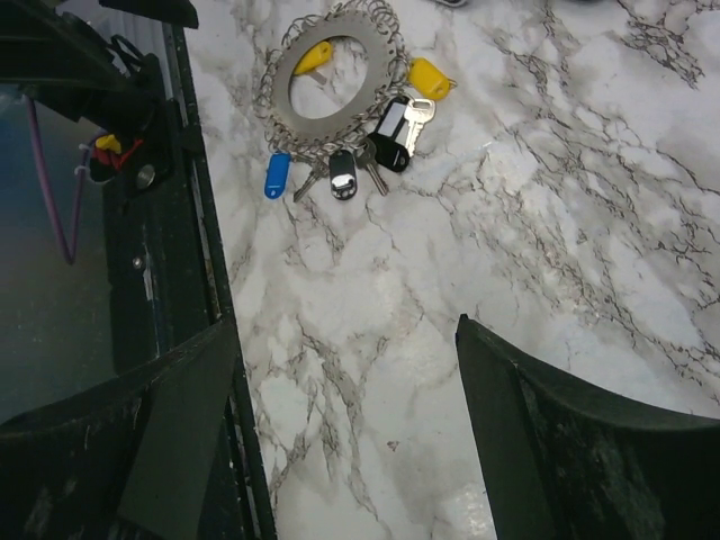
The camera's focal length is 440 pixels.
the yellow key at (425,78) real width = 2.2 centimeters
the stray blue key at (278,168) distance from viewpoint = 40.7 centimeters
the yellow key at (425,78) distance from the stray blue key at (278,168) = 15.1 centimeters
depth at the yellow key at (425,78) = 36.0 centimeters
